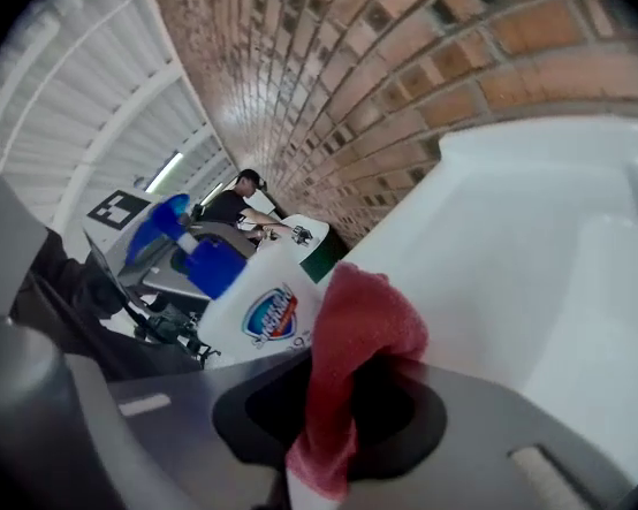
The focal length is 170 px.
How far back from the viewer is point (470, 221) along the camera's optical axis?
0.150 metres

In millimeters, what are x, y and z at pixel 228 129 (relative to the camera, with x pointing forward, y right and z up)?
(1616, -1018, 1402)

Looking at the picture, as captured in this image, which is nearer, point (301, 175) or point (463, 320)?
point (463, 320)

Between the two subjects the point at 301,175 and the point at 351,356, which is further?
the point at 301,175

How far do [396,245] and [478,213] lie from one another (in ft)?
0.336

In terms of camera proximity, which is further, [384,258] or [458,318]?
[384,258]

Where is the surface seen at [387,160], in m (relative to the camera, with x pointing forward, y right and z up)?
(0.413, 0.178, 0.253)

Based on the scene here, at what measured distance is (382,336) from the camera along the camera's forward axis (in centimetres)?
6.9

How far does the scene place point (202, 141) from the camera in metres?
3.132

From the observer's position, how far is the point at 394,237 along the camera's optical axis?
207 mm

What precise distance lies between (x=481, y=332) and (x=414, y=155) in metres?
0.385

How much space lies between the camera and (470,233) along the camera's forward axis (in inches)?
5.63

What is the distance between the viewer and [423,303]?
14.0 cm

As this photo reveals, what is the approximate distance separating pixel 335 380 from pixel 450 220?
0.674 feet

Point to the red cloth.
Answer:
[363,309]

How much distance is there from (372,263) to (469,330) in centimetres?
12.5

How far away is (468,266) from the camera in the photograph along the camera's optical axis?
0.416ft

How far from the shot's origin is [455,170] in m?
0.207
